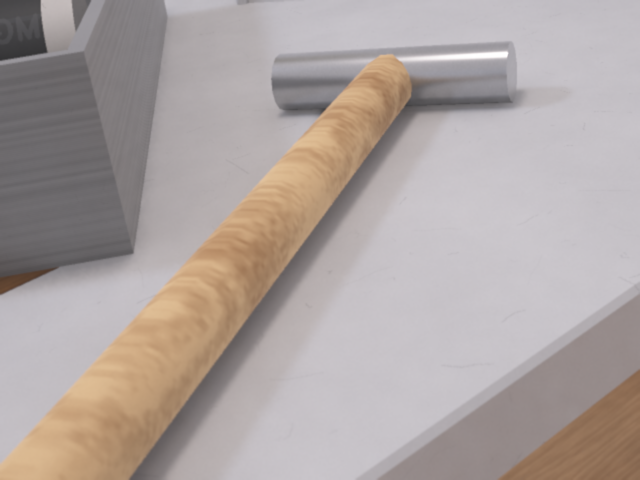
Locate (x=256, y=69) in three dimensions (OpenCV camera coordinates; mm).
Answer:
(-35, -94, 578)

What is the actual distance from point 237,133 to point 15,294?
155 mm

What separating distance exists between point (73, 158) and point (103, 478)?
156 mm

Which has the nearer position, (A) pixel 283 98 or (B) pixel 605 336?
(B) pixel 605 336

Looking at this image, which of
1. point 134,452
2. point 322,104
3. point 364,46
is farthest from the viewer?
point 364,46

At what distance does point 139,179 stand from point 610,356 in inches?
8.30

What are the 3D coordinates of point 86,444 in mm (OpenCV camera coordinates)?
(-52, 45, 231)

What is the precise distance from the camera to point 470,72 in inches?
17.92

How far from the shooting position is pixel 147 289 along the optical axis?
0.35 metres

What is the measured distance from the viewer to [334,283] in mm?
332

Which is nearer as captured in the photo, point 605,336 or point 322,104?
point 605,336

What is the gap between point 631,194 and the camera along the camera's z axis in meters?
0.36

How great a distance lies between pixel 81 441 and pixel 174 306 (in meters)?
0.06

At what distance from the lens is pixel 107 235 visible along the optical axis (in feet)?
1.22

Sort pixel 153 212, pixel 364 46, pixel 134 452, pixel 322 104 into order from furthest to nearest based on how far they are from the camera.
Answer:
pixel 364 46 > pixel 322 104 > pixel 153 212 > pixel 134 452

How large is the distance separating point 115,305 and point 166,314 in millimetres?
71

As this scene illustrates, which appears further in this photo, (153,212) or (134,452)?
(153,212)

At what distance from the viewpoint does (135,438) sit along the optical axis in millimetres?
243

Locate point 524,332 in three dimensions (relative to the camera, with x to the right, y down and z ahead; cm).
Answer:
(5.7, 2.6, 28.9)

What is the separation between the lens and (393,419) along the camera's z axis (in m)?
0.26

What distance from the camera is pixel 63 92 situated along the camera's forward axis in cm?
34.9

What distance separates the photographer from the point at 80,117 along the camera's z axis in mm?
353

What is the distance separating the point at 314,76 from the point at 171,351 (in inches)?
9.50
